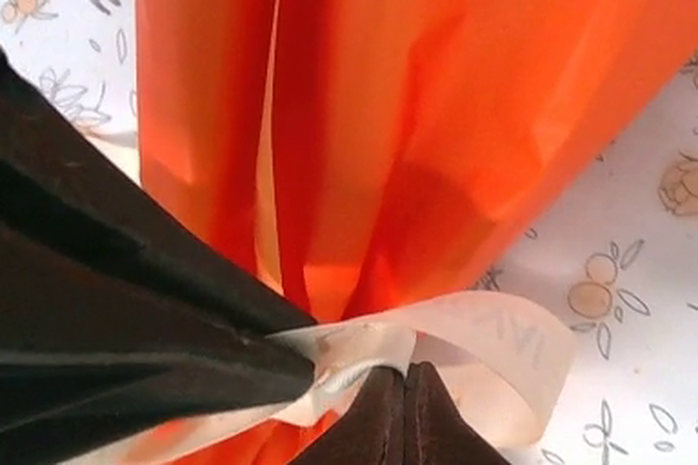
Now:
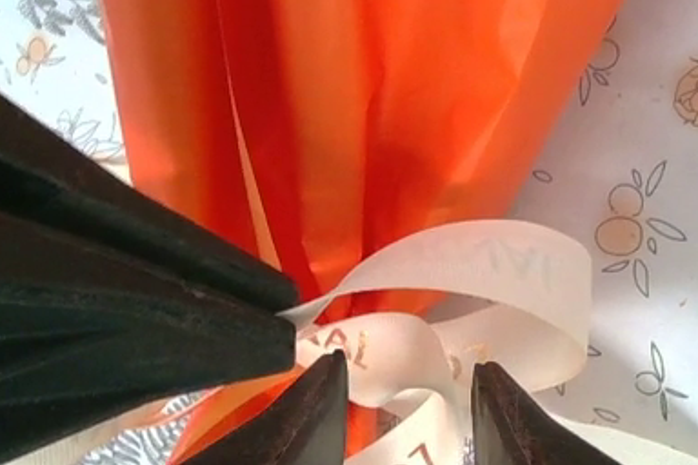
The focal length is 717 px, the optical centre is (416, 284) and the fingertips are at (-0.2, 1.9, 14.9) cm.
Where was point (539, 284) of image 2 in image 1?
[532, 358]
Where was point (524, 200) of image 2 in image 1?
[511, 252]
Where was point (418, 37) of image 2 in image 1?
[454, 111]
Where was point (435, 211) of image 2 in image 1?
[438, 263]
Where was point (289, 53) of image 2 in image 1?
[333, 103]
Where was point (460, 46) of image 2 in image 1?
[493, 128]
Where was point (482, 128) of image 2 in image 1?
[500, 202]
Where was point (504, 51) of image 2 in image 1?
[534, 144]
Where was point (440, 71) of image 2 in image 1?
[469, 146]
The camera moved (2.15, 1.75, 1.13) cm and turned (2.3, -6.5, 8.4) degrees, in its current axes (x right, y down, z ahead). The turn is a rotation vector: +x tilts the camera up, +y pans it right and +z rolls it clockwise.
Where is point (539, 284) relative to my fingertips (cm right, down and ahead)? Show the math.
Match in image 1: (532, 358)
Lens distortion: small
Corrected for the turn = (532, 358) rotated by (-2.3, 6.5, -8.4) degrees = (630, 365)
Parallax in x = 630 - 539 = 91 px
Pixels from centre = 630 - 416 = 214 px
Depth = (focal length × move right - pixels from centre × move ahead) / parallax = (717 × 2.15 - 214 × 1.13) / 91 = (1541.55 - 241.82) / 91 = 1299.73 / 91 = 14.3 cm
Right of the camera = (x - centre x) × depth / focal length = (539 - 416) × 14.3 / 717 = 2.5 cm
Down from the camera = (y - centre y) × depth / focal length = (284 - 284) × 14.3 / 717 = 0.0 cm
Offset = (right, down, depth) - fingertips = (2.5, 0.0, 14.3) - (-0.2, 1.9, 14.9) = (2.7, -1.9, -0.6) cm
Would closing now pinch that exact spot? maybe
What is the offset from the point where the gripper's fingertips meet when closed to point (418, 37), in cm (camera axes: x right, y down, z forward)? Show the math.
Match in image 1: (454, 111)
Lens distortion: small
Corrected for the turn = (454, 111) rotated by (-2.3, 6.5, -8.4) degrees = (512, 130)
Parallax in x = 512 - 418 = 94 px
Pixels from centre = 512 - 416 = 96 px
Depth = (focal length × move right - pixels from centre × move ahead) / parallax = (717 × 2.15 - 96 × 1.13) / 94 = (1541.55 - 108.48) / 94 = 1433.07 / 94 = 15.2 cm
Right of the camera = (x - centre x) × depth / focal length = (418 - 416) × 15.2 / 717 = 0.0 cm
Down from the camera = (y - centre y) × depth / focal length = (37 - 284) × 15.2 / 717 = -5.2 cm
Offset = (right, down, depth) - fingertips = (0.0, -5.2, 15.2) - (-0.2, 1.9, 14.9) = (0.2, -7.1, 0.3) cm
Would closing now pinch that exact spot? no
